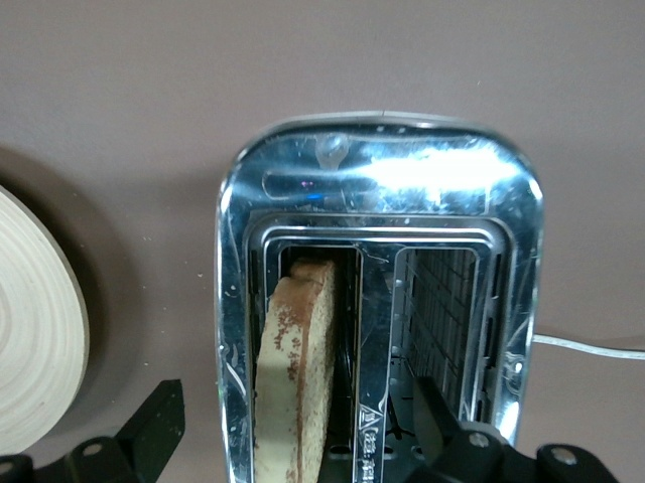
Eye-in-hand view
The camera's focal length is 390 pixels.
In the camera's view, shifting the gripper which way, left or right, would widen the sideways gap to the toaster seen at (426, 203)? left
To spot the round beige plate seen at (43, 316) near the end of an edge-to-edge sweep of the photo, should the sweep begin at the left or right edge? right
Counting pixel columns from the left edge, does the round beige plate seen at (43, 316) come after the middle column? no
